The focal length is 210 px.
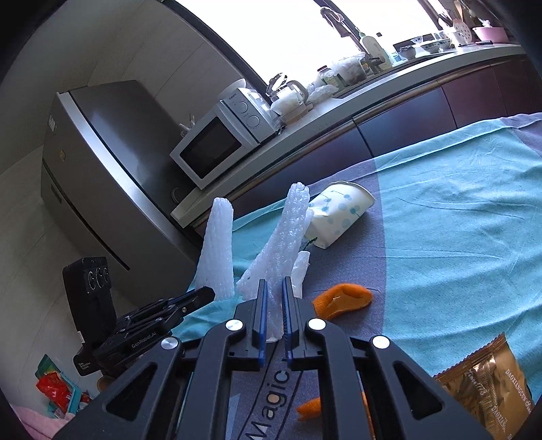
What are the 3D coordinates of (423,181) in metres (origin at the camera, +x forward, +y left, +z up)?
(0.200, -0.184, 0.063)

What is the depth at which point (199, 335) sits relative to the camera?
26.9cm

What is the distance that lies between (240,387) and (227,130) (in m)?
0.825

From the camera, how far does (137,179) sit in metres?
0.721

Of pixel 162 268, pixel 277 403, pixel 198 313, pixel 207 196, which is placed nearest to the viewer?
pixel 277 403

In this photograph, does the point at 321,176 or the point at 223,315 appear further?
the point at 321,176

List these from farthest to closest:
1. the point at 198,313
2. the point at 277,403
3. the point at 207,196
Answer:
the point at 207,196
the point at 198,313
the point at 277,403

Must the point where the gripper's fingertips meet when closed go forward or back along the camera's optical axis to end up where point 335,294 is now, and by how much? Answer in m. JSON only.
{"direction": "forward", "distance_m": 0.033}

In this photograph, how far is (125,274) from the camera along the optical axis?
3.388 ft

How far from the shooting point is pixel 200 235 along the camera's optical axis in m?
0.850

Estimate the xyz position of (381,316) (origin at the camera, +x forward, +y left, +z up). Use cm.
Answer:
(13.9, -8.6, -6.6)

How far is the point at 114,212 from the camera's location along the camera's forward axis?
72.5cm

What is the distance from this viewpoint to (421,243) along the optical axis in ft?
0.512

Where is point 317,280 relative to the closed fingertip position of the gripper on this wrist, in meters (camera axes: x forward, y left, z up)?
(0.087, -0.047, -0.013)

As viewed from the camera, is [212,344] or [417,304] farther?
[417,304]

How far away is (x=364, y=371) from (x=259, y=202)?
666 mm

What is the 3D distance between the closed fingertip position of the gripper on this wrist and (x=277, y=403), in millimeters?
106

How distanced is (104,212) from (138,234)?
227 mm

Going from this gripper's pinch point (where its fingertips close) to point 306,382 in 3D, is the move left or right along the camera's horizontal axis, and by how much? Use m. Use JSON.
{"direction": "right", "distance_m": 0.026}

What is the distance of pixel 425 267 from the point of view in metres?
0.139

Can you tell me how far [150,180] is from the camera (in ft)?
2.566

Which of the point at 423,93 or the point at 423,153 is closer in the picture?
the point at 423,153

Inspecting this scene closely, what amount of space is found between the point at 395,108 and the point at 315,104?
0.534m

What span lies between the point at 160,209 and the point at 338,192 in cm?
77.6

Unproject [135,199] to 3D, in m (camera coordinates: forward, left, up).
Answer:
(0.688, 0.543, 0.133)

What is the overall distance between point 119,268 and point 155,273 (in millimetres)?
336

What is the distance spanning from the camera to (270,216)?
1.354 feet
